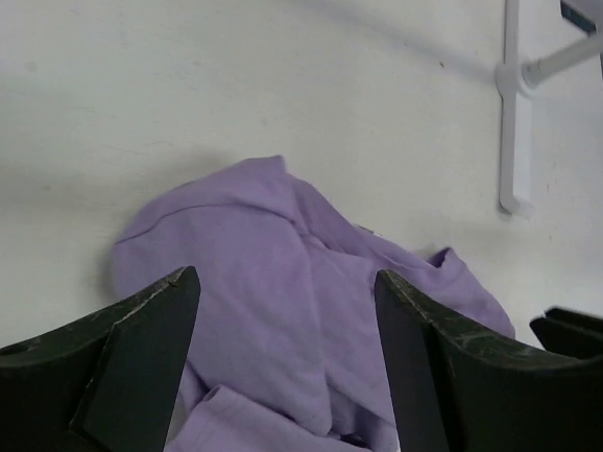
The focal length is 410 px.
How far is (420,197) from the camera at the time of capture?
0.427 meters

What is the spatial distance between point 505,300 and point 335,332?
0.967 ft

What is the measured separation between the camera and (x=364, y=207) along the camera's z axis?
0.387 m

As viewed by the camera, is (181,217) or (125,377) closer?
(125,377)

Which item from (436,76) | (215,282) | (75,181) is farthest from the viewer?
(436,76)

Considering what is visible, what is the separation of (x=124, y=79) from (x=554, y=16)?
2.137ft

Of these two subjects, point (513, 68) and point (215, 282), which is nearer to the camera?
point (215, 282)

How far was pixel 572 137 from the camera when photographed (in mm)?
603

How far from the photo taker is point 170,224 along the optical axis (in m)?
0.244

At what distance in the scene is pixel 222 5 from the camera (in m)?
0.343

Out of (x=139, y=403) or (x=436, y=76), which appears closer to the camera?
(x=139, y=403)

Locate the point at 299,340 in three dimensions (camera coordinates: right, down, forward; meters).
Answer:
(-0.001, 0.070, 0.248)

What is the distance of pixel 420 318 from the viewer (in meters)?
0.094

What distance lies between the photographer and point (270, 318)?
242 mm

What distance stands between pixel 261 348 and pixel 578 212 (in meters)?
0.547

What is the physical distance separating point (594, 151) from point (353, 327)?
22.82 inches

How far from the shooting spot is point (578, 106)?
0.625 meters

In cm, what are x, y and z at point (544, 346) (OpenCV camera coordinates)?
(20.4, 10.1, 34.1)

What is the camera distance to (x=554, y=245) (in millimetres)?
537

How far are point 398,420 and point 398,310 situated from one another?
30 millimetres

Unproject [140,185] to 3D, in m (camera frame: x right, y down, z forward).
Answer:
(-0.114, -0.029, 0.289)

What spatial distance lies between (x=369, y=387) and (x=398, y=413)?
6.98 inches

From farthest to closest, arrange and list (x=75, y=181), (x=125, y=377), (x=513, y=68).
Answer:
(x=513, y=68) > (x=75, y=181) > (x=125, y=377)
